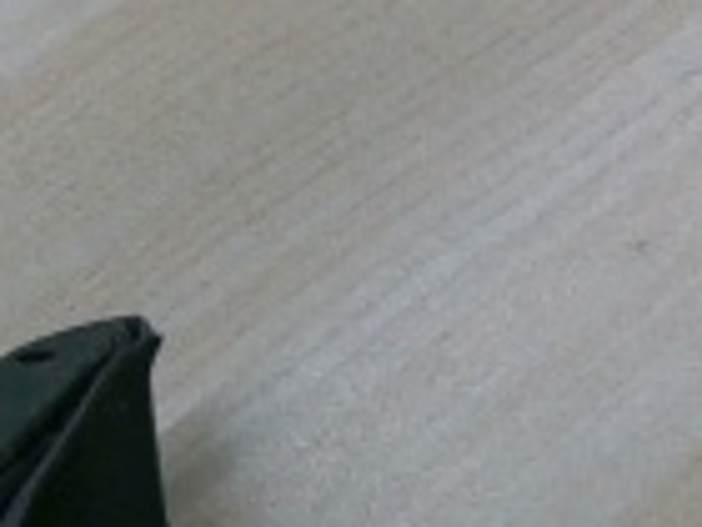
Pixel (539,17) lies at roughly 13 cm from the camera.
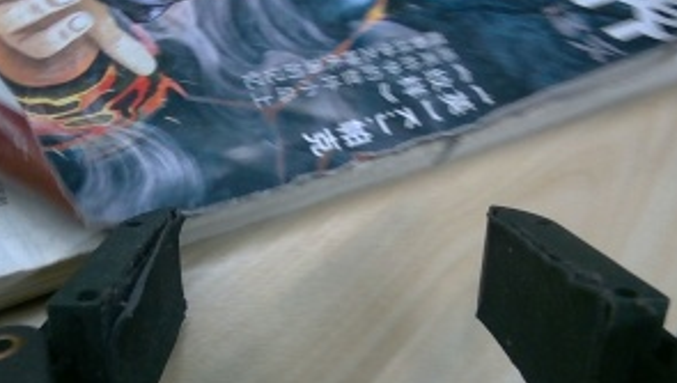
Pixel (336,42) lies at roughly 14 cm from the camera.
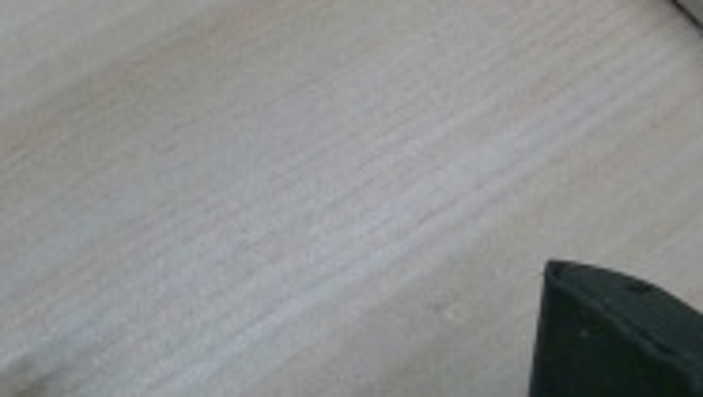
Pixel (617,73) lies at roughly 15 cm from the camera.
